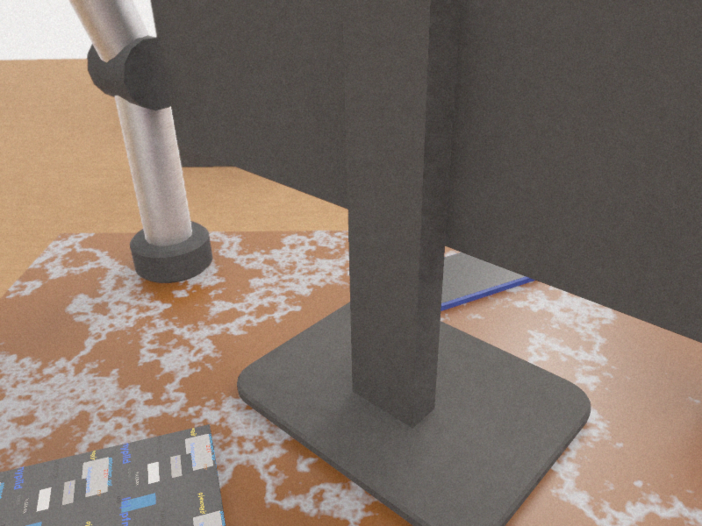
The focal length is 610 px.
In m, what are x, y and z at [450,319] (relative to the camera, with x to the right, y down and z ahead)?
(0.087, 0.050, 0.536)

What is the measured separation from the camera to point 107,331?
20.92 inches

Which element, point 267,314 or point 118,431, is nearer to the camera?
point 118,431

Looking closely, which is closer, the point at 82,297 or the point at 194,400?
the point at 194,400

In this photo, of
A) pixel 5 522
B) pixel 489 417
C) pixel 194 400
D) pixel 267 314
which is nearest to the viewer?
pixel 5 522

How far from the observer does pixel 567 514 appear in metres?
0.364

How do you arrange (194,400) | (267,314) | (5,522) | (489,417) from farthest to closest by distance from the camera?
(267,314) > (194,400) > (489,417) > (5,522)

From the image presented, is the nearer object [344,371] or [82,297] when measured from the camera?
[344,371]

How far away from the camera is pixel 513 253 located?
0.333m

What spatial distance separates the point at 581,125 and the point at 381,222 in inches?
4.82

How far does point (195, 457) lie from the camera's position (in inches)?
15.26

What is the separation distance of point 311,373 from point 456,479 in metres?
0.139

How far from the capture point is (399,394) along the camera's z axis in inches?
16.06

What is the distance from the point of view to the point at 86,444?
419 millimetres

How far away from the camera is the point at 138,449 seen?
0.394m

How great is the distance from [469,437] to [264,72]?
0.280 m

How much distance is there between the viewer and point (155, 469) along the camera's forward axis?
0.380 m

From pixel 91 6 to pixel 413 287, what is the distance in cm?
33.5

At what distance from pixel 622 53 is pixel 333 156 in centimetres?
19.3

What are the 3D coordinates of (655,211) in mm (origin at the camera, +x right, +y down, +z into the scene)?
(135, -23, 272)

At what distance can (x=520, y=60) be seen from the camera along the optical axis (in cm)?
28.7

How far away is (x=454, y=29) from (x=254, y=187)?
2.169m

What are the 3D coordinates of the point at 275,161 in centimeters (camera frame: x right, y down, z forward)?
(-5.5, -7.4, 44.6)
